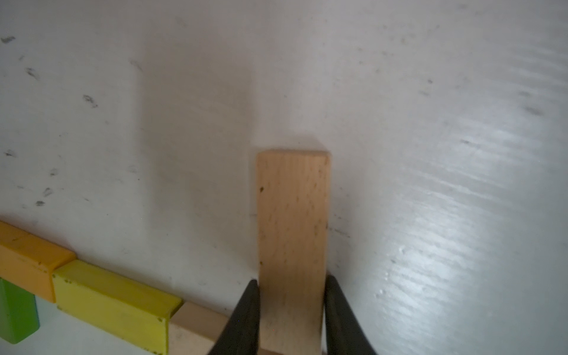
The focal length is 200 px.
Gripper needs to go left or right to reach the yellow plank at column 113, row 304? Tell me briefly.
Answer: Left.
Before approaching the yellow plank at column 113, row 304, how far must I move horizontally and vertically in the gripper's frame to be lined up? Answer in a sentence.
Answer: Move 9.9 centimetres left and 2.4 centimetres down.
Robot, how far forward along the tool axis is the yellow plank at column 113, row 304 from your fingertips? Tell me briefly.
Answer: Around 0.7 centimetres to go.
